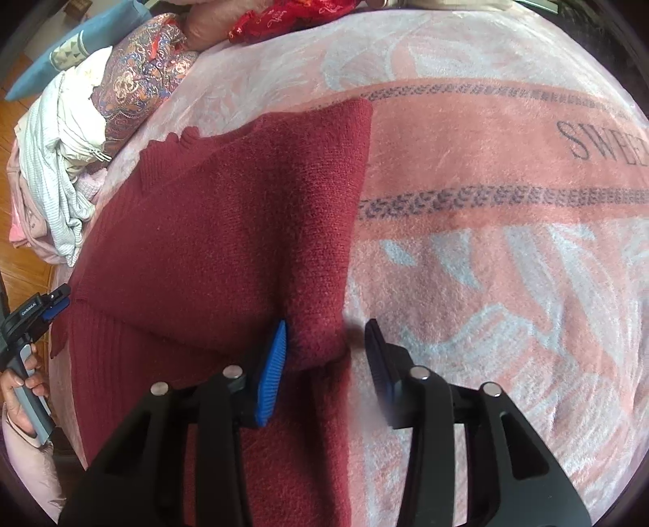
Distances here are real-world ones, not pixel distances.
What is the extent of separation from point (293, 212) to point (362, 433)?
0.12 meters

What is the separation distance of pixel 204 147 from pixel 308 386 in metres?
0.23

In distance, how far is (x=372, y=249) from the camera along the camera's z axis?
134 mm

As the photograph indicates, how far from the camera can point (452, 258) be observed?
0.12m

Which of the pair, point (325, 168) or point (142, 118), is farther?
point (142, 118)

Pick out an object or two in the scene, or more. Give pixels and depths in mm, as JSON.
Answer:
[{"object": "dark red sweater", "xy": [211, 226], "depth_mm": 161}, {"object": "pink blanket", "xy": [506, 251], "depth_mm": 108}]

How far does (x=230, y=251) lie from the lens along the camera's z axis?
149mm

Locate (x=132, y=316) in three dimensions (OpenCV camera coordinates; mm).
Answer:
(-181, 47, 177)

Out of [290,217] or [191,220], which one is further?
[191,220]

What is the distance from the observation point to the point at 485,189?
0.395ft

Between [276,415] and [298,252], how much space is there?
0.292 feet

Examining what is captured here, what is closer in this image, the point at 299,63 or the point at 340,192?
the point at 340,192

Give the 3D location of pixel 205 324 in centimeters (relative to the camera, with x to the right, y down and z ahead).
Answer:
(-7.7, 3.7, 14.3)

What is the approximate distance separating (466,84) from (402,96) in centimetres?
6.4

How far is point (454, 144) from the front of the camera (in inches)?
5.28

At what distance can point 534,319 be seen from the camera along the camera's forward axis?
0.09m

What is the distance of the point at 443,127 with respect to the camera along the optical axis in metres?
0.14

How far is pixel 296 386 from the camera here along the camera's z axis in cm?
11.8
